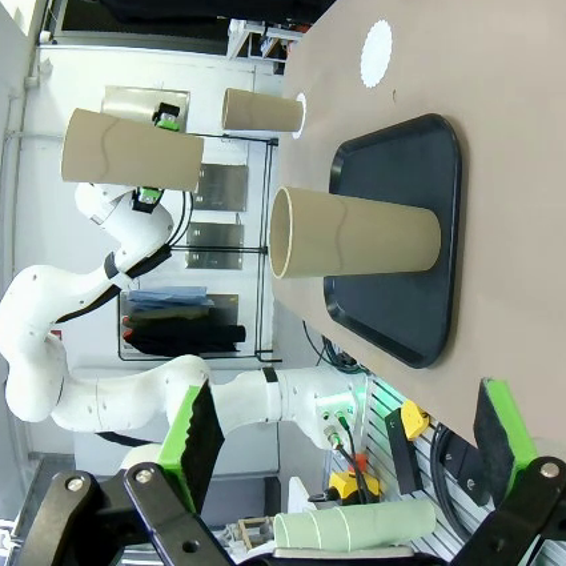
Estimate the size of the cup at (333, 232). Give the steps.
Real size ≈ 17.0 cm
Edge pixels: (271, 232), (440, 232)
Apparent size = 440 − 271 = 169 px
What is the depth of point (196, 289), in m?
3.996
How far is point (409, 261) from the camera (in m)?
0.475
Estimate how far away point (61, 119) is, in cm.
373.4
